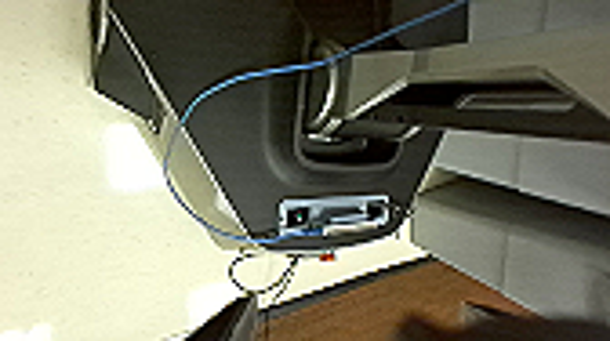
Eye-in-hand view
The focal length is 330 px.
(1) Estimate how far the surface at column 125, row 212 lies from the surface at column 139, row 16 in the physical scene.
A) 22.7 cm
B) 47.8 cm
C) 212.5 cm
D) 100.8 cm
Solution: B
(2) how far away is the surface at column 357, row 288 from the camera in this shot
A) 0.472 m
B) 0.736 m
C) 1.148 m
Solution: C
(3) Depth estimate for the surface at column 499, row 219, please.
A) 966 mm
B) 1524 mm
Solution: A
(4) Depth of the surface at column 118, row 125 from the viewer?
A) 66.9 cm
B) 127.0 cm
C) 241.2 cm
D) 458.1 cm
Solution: A
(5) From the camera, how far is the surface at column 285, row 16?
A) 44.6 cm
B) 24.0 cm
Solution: A
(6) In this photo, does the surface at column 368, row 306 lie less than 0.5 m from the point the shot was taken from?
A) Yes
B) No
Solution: B
